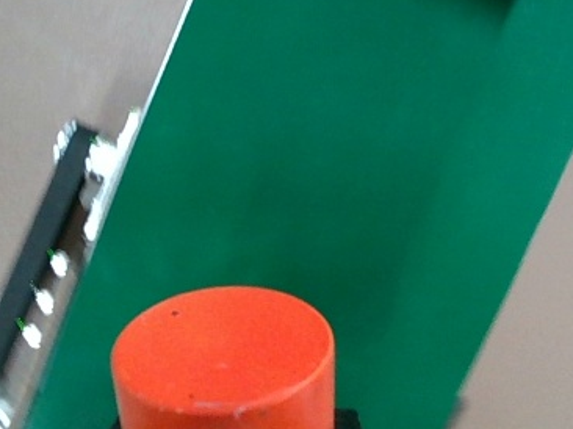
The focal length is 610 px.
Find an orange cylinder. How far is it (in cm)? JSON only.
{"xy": [227, 395], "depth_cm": 11.0}
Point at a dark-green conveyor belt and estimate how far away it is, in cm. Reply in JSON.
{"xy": [382, 158], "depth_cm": 21.4}
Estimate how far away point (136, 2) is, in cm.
26.3
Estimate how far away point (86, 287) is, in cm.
20.9
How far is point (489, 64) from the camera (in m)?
0.213
